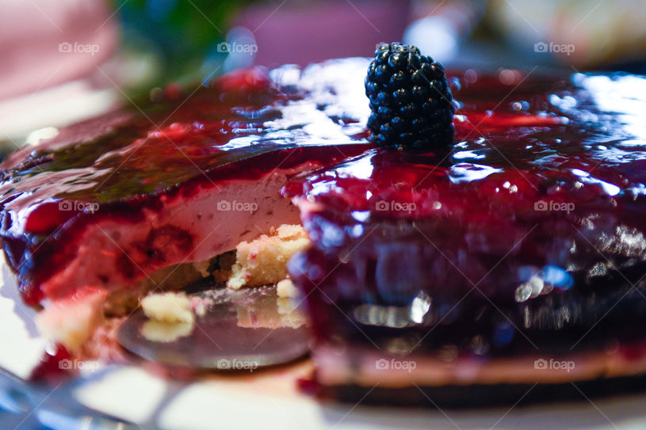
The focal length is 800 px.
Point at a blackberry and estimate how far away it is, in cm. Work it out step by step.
Location: (408, 99)
Opposite edges: (387, 43), (426, 147)
Apparent size = √((426 − 387)² + (147 − 43)²) = 111 px
Real size ≈ 2.5 cm
Depth = focal length × real size ÷ apparent size = 800 × 2.5 ÷ 111 = 18.0 cm
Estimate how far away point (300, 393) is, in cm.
15.8
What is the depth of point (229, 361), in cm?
16.5
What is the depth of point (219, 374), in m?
0.163
